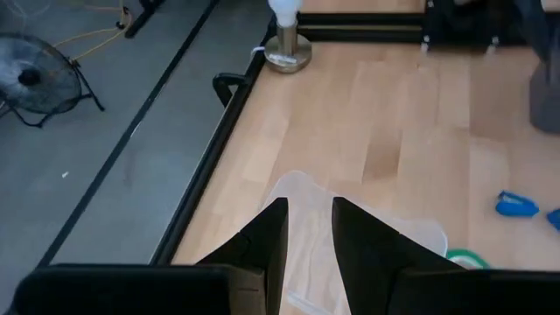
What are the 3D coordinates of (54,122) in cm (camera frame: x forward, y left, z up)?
(203.6, 165.7, 28.0)

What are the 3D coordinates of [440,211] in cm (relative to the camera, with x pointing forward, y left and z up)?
(37.2, -20.9, -6.7)

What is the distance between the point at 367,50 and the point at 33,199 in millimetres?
2068

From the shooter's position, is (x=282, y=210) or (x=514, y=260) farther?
(x=514, y=260)

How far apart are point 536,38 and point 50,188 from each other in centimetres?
221.8

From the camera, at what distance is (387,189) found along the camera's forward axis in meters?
0.402

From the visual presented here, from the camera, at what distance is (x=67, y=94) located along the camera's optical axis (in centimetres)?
191.3

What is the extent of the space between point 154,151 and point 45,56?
37.02 inches

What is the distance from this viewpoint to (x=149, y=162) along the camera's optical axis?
1.661 metres

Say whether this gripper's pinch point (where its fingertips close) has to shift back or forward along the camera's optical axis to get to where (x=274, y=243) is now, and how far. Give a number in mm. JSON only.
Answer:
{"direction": "back", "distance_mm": 41}

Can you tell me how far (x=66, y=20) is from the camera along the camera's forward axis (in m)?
2.844

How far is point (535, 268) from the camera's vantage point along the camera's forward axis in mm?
319

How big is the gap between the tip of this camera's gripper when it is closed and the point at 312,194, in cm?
31.6

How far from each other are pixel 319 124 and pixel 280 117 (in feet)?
0.244

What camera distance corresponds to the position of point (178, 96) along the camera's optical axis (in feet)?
6.277

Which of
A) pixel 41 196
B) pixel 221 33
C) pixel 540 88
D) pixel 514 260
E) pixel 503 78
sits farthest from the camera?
pixel 221 33

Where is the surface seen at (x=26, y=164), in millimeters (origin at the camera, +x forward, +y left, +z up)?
(1864, 1703, -23)

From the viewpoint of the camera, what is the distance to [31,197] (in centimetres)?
170.4

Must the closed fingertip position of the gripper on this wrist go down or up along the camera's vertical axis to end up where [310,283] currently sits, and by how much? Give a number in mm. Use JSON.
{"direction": "down", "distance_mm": 138}

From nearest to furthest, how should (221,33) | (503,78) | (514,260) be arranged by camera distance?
1. (514,260)
2. (503,78)
3. (221,33)

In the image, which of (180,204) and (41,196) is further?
(41,196)

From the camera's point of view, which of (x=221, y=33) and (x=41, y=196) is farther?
(x=221, y=33)

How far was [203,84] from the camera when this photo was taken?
1.925 m

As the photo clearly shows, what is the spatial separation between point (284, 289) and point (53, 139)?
7.395ft

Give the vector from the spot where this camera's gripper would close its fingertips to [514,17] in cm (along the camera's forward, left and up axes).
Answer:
(14.5, -20.0, 14.9)

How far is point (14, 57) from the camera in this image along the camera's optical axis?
1.720 meters

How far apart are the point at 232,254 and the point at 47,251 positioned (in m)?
1.932
